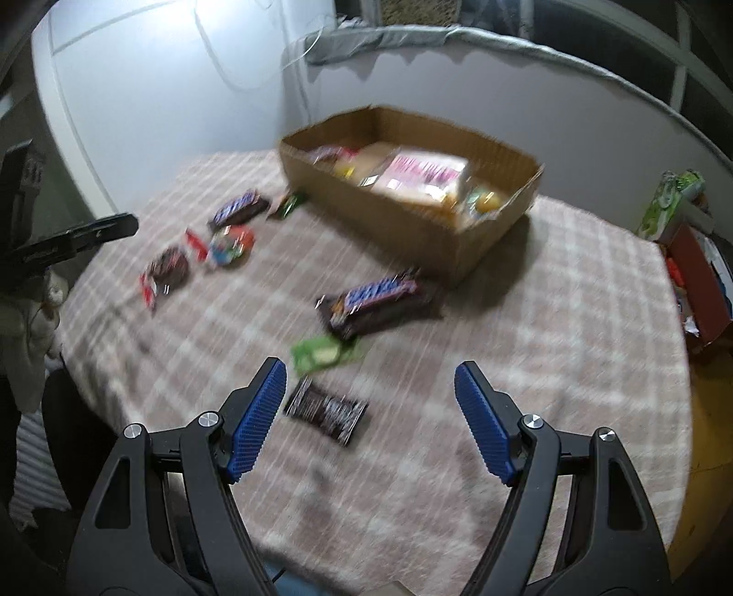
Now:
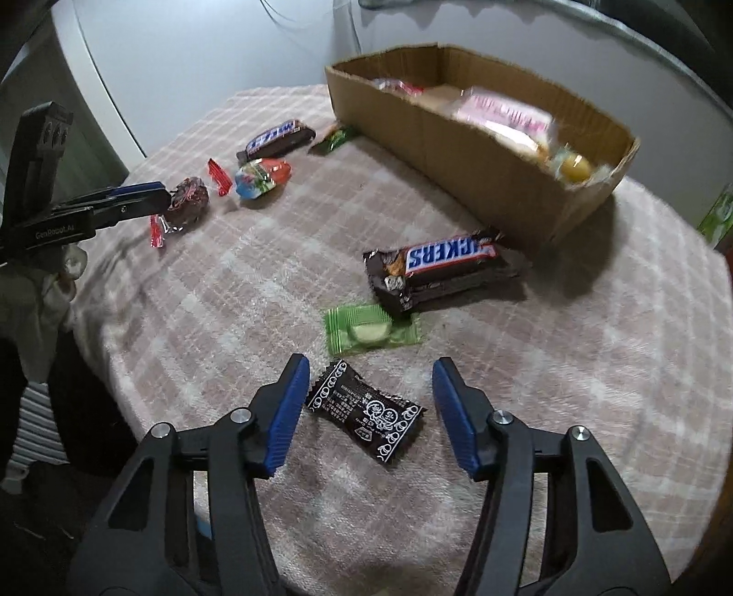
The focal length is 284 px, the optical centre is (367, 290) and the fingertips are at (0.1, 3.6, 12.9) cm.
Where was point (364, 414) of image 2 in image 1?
[325, 412]
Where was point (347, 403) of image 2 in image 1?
[313, 406]
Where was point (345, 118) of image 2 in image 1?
[294, 187]
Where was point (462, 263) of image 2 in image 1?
[385, 300]
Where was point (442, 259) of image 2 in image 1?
[371, 298]
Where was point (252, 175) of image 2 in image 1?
[223, 244]
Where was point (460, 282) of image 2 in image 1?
[387, 312]
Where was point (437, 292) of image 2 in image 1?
[371, 322]
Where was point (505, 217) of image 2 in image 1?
[422, 258]
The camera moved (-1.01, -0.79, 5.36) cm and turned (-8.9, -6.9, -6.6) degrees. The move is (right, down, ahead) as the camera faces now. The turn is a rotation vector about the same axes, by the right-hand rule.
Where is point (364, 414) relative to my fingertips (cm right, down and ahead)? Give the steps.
Same point in image 1: (325, 412)
Lens distortion: small
With the camera's turn undone = (325, 412) rotated by (8.9, 6.9, 6.6) degrees = (350, 358)
Disparity in y = 358 - 414 = -56 px
Pixels from centre = 358 - 290 = 68 px
Depth = (focal length * move down - pixels from centre * move ahead) / disparity = (284 * (-0.79) - 68 * 5.36) / (-56) = (-224.36 - 364.48) / (-56) = -588.84 / (-56) = 10.5 cm
Right of the camera ≈ -0.1 cm
Down from the camera ≈ 5.0 cm
From the fingertips = (right, down, depth) - fingertips = (-0.1, 5.0, 10.5) - (0.1, 3.6, 12.9) = (-0.2, 1.4, -2.4) cm
Between the fingers? maybe
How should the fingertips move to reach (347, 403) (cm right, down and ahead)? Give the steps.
Same point in image 1: (313, 406)
Lens distortion: small
With the camera's turn undone = (313, 406) rotated by (8.9, 6.9, 6.6) degrees = (340, 351)
Disparity in y = 351 - 403 = -52 px
Pixels from centre = 351 - 290 = 61 px
Depth = (focal length * move down - pixels from centre * move ahead) / disparity = (284 * (-0.79) - 61 * 5.36) / (-52) = (-224.36 - 326.96) / (-52) = -551.32 / (-52) = 10.6 cm
Right of the camera ≈ -0.8 cm
Down from the camera ≈ 4.5 cm
From the fingertips = (right, down, depth) - fingertips = (-0.8, 4.5, 10.6) - (0.1, 3.6, 12.9) = (-0.9, 0.9, -2.3) cm
Between the fingers? yes
